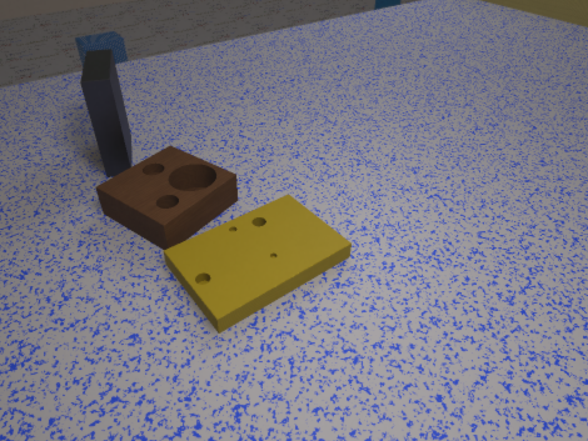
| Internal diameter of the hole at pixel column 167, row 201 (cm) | 2.3 cm |
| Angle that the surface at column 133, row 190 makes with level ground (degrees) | 0 deg |
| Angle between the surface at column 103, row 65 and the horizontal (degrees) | 1 deg |
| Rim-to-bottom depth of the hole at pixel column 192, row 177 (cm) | 3.2 cm |
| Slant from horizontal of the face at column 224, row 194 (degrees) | 90 deg |
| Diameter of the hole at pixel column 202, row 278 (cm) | 1.4 cm |
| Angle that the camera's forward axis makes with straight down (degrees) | 50 deg |
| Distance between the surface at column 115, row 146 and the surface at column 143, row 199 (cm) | 11.0 cm |
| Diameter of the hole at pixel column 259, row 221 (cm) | 1.4 cm |
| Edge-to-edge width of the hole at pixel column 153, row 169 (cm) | 2.4 cm |
